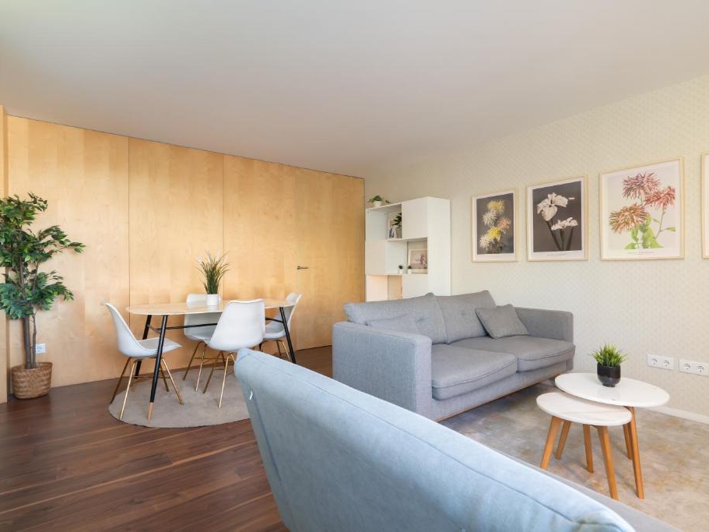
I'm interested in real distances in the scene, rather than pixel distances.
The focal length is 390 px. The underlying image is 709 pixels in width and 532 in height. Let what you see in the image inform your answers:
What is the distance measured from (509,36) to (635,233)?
6.28 feet

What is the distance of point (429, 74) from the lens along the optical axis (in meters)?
2.74

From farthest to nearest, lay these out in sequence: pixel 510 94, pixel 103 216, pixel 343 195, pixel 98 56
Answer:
pixel 343 195
pixel 103 216
pixel 510 94
pixel 98 56

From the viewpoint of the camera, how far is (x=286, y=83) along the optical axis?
2879 millimetres

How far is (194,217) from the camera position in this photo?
4411 mm

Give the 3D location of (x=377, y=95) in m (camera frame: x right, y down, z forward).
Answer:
(0.19, -1.36, 3.06)

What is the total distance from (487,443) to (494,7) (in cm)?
254

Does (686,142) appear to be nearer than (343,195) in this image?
Yes

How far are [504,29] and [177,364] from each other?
426 centimetres

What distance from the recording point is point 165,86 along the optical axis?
2.92 meters

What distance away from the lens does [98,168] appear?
3.90 metres

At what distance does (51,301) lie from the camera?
355 cm

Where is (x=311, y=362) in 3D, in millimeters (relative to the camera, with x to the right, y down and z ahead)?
(-492, 1115, 4470)

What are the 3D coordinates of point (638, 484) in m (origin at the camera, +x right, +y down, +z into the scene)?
(1.37, 1.05, 1.81)

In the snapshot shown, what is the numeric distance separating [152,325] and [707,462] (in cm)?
464

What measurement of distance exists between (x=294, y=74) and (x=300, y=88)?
21 centimetres

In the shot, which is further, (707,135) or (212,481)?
(707,135)

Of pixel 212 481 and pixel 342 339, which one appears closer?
pixel 212 481

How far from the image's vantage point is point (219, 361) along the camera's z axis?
4450mm

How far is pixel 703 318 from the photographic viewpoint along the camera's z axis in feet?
8.93

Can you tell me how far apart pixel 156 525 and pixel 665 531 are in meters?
1.84

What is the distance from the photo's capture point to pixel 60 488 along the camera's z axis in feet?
6.51

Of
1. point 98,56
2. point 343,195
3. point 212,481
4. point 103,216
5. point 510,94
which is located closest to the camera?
point 212,481
